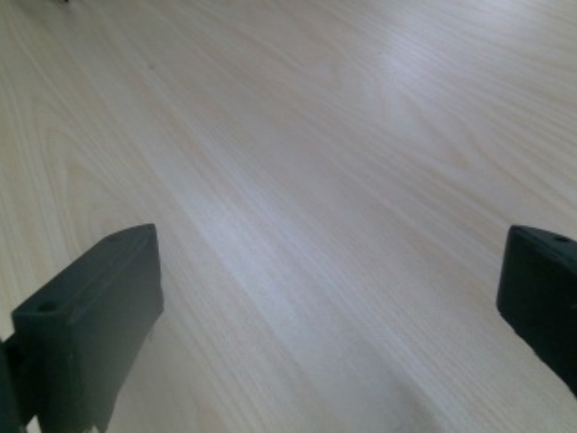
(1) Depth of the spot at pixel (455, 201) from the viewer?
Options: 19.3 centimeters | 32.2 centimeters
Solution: 19.3 centimeters
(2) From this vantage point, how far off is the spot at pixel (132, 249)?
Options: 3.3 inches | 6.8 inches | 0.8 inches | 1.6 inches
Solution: 3.3 inches
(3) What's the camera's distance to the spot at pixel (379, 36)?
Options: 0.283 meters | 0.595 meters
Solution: 0.283 meters
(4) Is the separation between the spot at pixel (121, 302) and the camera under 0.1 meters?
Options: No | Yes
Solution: Yes
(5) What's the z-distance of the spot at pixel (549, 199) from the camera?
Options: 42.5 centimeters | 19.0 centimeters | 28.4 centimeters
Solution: 19.0 centimeters
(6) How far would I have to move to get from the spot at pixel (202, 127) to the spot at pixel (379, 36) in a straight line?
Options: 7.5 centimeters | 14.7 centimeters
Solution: 14.7 centimeters
